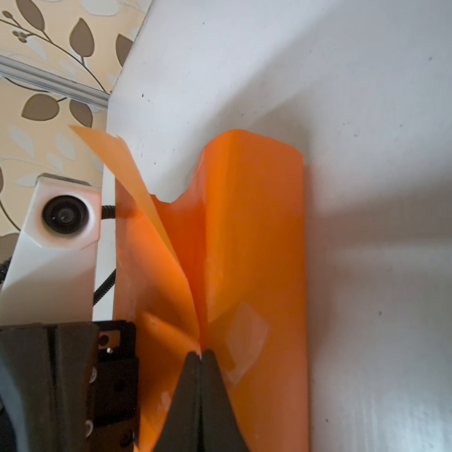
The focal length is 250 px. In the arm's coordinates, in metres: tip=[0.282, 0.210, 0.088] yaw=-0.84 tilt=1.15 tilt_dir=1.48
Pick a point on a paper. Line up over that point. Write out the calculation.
Paper: at (253, 255)
Going straight down, the gripper lands at: (253, 354)
Gap right in the image ~ 0.003 m
Gap up in the image ~ 0.040 m
Image right, in the arm's axes = (cos(yaw), sin(yaw)) = (cos(-0.84), sin(-0.84)) = (0.667, -0.745)
Image up, in the arm's axes = (-sin(yaw), cos(yaw)) = (0.745, 0.667)
Move = gap right * image right + gap up * image up = 0.003 * (0.667, -0.745) + 0.040 * (0.745, 0.667) = (0.032, 0.024) m
Target = tip + move = (0.282, 0.210) + (0.032, 0.024) = (0.314, 0.234) m
Length of the move = sqrt(0.032**2 + 0.024**2) = 0.040 m
Lined up already (within 0.02 m)? 0.040 >= 0.02, so no
